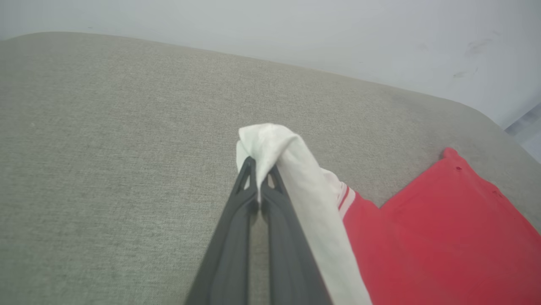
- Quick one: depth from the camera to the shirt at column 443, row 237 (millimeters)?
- 217 mm
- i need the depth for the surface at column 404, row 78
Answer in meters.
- 0.700 m
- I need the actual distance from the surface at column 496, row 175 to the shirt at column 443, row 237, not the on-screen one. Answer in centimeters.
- 21.7 cm
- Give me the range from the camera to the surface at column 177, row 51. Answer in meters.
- 0.382 m
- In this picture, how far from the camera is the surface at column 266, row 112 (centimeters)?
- 29.0 cm
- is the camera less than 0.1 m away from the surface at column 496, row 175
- no
